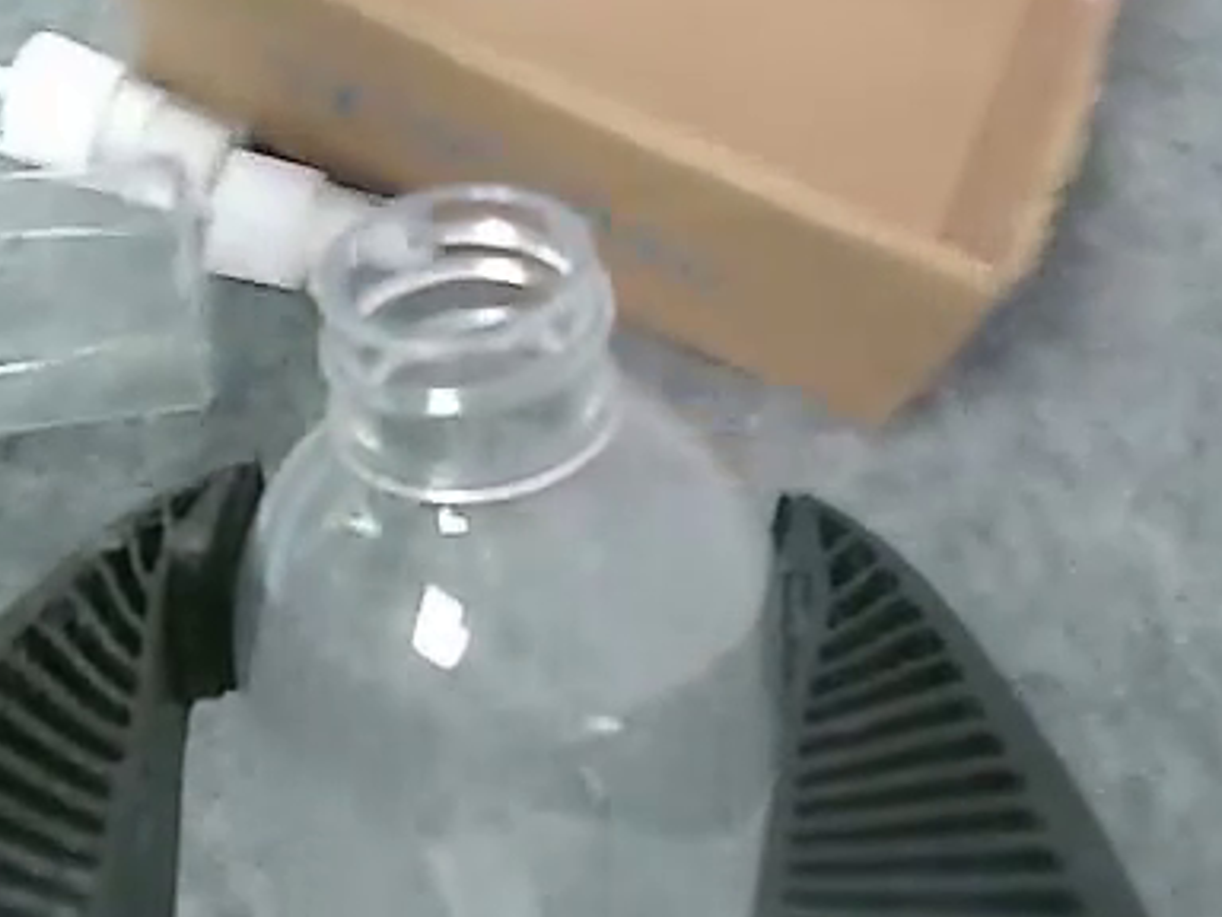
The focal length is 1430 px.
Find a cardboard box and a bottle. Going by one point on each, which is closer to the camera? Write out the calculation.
Cardboard box: pixel (813, 100), depth ≈ 30.1 cm
Bottle: pixel (510, 635), depth ≈ 10.9 cm
Comparison: 10.9 < 30.1
Answer: bottle
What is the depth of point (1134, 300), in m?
0.279
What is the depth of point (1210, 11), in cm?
32.3
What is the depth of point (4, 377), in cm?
25.5
